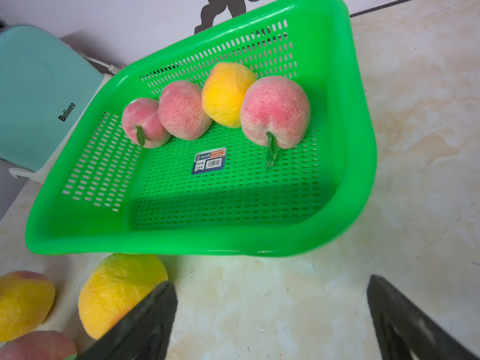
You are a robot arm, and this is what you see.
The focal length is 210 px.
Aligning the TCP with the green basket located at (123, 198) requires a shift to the left.
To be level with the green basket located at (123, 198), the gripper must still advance twenty-one centimetres.
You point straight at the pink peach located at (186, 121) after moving twelve centimetres left and one centimetre up.
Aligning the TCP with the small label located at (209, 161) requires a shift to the left.
